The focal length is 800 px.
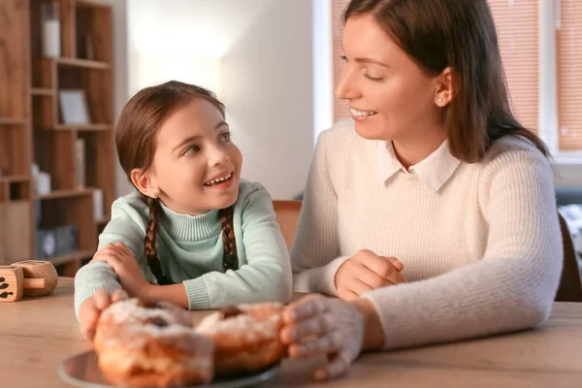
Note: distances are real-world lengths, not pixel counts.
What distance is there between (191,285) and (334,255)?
1.57ft

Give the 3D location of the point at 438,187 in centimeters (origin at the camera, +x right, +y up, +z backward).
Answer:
(27, 1, -146)

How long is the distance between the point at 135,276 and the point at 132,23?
442 cm

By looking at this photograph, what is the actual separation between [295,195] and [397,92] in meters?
3.98

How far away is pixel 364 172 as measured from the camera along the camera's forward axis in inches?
63.1

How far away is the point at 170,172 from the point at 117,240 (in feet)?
0.49

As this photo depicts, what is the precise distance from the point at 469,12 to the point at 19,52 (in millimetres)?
3579

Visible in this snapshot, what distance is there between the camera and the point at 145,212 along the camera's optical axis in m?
1.48

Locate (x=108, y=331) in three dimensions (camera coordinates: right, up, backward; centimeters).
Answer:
(-18, -13, -78)

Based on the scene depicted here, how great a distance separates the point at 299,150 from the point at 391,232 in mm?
3847

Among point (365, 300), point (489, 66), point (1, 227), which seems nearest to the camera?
point (365, 300)

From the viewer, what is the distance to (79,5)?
5.15 m

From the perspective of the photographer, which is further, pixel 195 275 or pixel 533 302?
pixel 195 275

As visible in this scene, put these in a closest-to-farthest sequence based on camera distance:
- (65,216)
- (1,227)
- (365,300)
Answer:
1. (365,300)
2. (1,227)
3. (65,216)

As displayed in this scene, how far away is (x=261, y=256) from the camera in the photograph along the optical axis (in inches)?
54.1

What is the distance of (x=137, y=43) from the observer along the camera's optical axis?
545 centimetres

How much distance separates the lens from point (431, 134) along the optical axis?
145 cm

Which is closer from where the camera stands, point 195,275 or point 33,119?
point 195,275

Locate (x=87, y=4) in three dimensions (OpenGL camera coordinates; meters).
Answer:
(-1.30, 1.22, -5.14)

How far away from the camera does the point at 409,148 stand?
1.48 m

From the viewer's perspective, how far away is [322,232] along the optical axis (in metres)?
1.66

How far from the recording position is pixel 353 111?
140 cm
